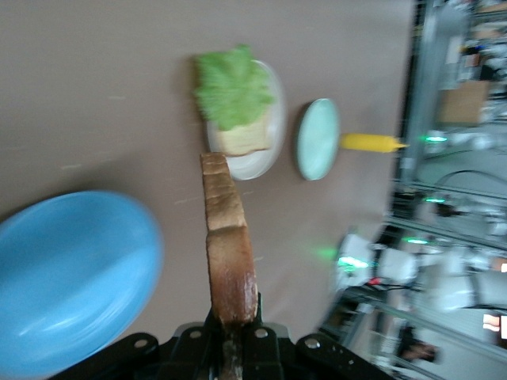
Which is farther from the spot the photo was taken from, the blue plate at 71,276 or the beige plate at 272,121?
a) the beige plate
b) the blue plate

a)

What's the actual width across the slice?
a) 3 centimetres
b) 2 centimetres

b)

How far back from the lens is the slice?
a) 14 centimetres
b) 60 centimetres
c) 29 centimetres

a)

